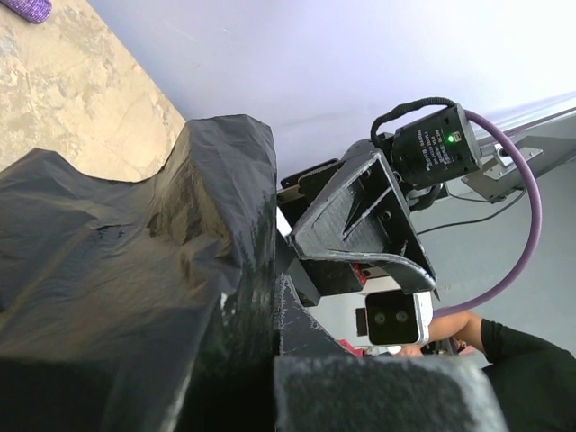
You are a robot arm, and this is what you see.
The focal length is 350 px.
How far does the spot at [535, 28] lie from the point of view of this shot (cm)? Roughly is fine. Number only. 66
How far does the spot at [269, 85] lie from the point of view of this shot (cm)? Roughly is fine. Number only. 73
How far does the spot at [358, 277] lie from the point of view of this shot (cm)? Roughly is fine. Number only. 26
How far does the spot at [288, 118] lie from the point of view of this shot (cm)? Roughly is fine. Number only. 80
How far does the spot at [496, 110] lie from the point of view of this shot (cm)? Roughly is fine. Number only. 81
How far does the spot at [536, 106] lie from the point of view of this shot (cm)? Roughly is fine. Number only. 81
